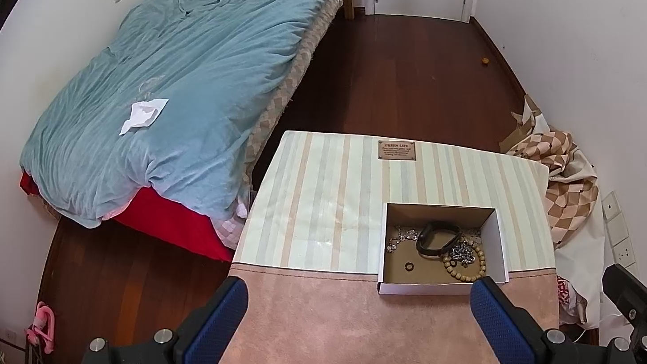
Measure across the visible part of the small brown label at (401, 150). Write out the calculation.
True size ≈ 7.5 cm
Opposite edges: (378, 150), (415, 150)
Apparent size = 415 − 378 = 37 px
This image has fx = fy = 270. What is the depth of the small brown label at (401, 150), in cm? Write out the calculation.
Distance = focal length × true size / apparent size = 270 × 7.5 / 37 = 54.7 cm
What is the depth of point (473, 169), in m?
0.513
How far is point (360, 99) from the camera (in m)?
1.337
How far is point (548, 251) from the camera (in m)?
0.409
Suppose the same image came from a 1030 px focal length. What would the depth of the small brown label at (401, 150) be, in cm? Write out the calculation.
Distance = focal length × true size / apparent size = 1030 × 7.5 / 37 = 208.8 cm
